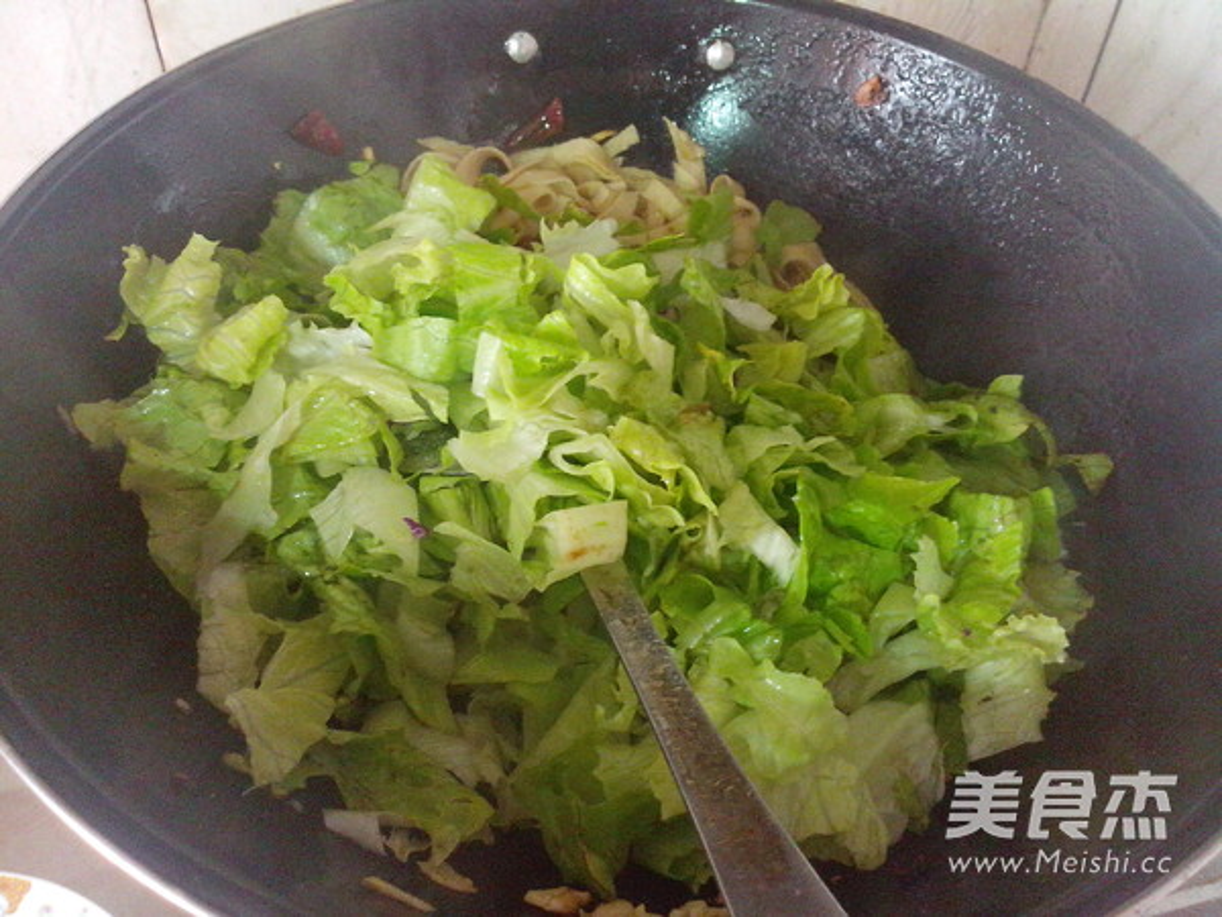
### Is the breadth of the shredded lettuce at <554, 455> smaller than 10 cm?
no

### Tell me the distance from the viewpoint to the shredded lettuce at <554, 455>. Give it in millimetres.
360 mm.

